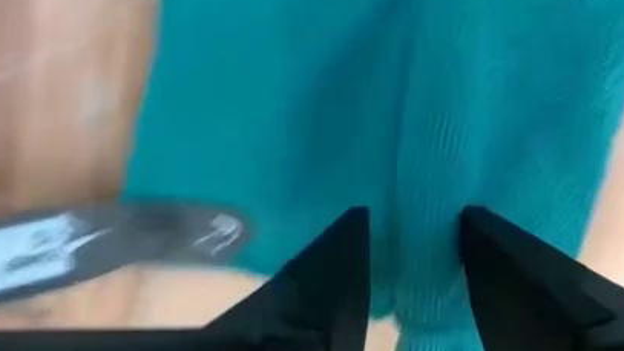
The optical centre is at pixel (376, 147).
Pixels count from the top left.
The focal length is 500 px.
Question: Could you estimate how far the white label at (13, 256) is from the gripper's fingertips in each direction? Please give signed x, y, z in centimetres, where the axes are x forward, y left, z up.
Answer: (-0.1, 9.0, -0.5)

